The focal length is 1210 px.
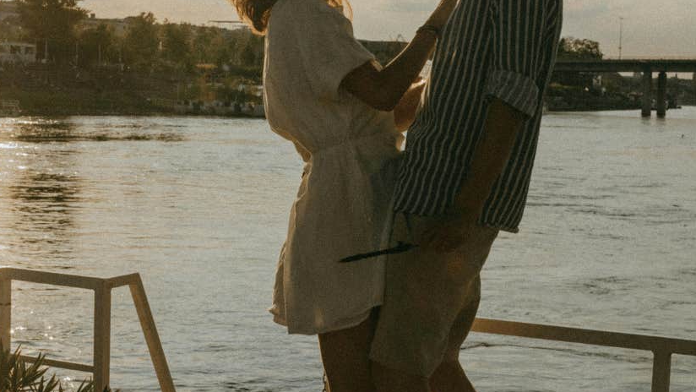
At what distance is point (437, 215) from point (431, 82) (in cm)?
24

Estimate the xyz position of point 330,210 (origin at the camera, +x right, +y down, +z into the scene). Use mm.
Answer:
(-31, 26, 2162)

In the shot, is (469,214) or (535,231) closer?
(469,214)

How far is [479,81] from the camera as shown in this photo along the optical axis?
2.05 meters

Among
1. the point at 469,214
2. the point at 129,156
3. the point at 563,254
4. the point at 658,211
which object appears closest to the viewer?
the point at 469,214

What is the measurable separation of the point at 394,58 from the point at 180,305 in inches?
769

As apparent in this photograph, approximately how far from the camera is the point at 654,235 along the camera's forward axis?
31.2 metres

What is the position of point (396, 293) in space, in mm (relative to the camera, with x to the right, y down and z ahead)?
(83, 167, 2100)

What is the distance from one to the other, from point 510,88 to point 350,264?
0.42 meters

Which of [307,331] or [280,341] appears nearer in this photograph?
[307,331]

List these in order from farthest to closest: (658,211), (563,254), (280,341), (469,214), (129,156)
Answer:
(129,156) → (658,211) → (563,254) → (280,341) → (469,214)

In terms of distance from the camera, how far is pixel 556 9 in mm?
2039

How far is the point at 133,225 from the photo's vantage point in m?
30.9

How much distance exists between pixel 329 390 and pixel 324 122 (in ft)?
1.60

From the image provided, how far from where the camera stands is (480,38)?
2047 millimetres

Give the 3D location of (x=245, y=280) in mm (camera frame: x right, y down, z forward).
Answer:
(-2008, 1654, 23753)

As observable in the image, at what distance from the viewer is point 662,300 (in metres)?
23.2

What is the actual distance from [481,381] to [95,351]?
15.4 metres

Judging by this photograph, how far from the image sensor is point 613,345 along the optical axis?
91.4 inches

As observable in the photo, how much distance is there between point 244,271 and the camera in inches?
972

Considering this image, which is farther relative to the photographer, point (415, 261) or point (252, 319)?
point (252, 319)

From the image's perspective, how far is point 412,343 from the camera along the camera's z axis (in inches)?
82.1

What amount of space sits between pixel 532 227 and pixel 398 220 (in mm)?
30248
